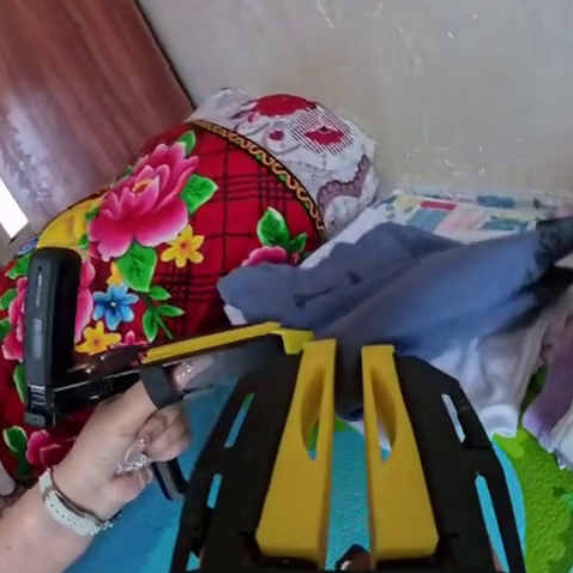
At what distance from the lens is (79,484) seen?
0.581ft

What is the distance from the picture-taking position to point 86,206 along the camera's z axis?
2.288 feet

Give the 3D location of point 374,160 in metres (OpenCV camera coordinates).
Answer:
(0.159, -0.245, 0.614)

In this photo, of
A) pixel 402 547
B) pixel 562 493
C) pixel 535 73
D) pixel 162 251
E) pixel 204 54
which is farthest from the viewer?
pixel 204 54

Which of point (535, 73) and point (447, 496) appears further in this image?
point (535, 73)

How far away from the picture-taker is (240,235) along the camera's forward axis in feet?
1.651

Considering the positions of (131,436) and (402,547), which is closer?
(402,547)

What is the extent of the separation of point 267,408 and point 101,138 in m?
1.218

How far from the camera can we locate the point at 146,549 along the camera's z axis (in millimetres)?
253

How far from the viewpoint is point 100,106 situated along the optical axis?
0.968 m

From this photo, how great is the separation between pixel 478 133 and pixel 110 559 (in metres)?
0.712

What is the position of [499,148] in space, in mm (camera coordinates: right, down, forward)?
(295, -215, 412)

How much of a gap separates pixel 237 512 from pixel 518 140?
52.2 cm

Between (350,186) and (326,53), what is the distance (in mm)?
259

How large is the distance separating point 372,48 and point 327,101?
0.162 metres

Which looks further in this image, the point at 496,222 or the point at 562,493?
the point at 496,222

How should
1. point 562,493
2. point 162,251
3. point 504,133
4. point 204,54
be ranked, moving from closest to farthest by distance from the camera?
1. point 562,493
2. point 504,133
3. point 162,251
4. point 204,54

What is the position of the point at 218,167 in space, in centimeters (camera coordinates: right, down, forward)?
(-11.4, -19.5, 54.4)

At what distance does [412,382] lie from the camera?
90 mm

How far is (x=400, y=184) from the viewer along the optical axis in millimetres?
620

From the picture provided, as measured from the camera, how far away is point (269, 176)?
0.526 metres

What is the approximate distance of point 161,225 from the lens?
53.6 cm

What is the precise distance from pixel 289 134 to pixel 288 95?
15.1cm
